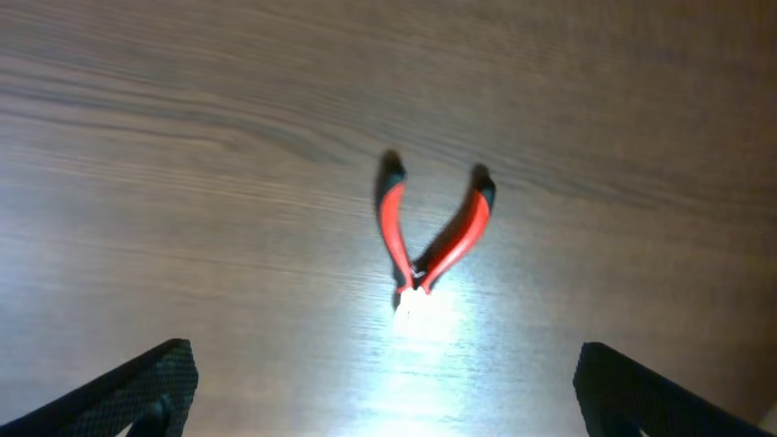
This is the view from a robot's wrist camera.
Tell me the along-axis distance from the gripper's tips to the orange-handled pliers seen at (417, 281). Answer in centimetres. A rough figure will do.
around 14 cm

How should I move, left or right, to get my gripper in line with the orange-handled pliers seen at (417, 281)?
right

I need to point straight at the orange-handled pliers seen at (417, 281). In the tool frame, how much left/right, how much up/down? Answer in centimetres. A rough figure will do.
2 cm right; 7 cm down

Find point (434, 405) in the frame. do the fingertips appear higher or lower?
higher

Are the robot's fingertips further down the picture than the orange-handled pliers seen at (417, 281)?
yes

